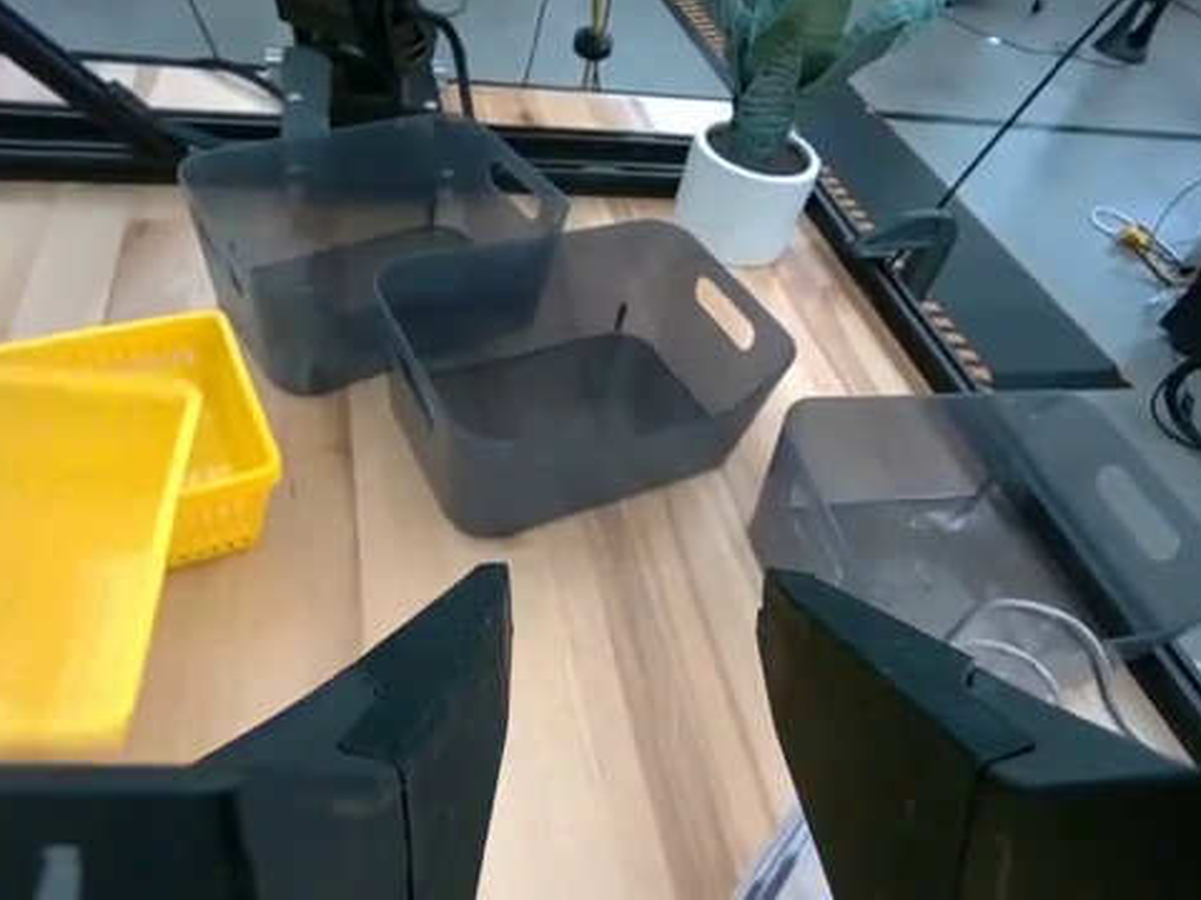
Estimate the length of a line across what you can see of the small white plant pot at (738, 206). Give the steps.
True span ~ 8.8 cm
Edge pixels: (684, 174), (799, 212)
Apparent span = sqrt((799 - 684)**2 + (212 - 174)**2) = 121 px
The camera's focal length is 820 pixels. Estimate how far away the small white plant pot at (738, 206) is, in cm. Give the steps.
Depth = focal length * true span / apparent span = 820 * 8.8 / 121 = 59.6 cm
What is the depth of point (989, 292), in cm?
215.6
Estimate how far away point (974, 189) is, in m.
2.55
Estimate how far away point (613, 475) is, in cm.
41.5
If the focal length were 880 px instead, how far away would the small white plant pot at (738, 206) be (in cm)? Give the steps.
Depth = focal length * true span / apparent span = 880 * 8.8 / 121 = 64.0 cm
